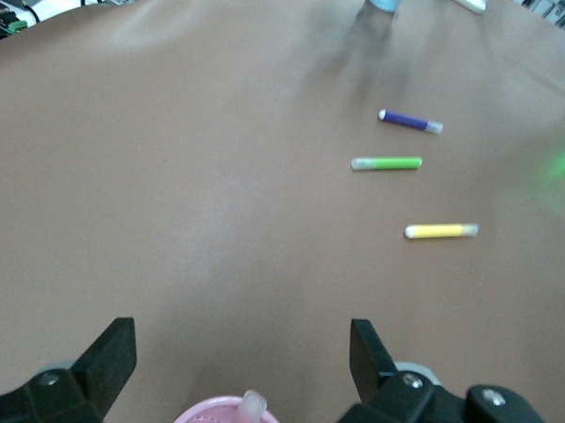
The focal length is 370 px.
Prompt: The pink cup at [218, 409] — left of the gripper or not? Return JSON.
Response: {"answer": true}

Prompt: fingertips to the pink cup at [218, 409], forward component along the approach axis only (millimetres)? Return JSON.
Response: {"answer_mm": 66}

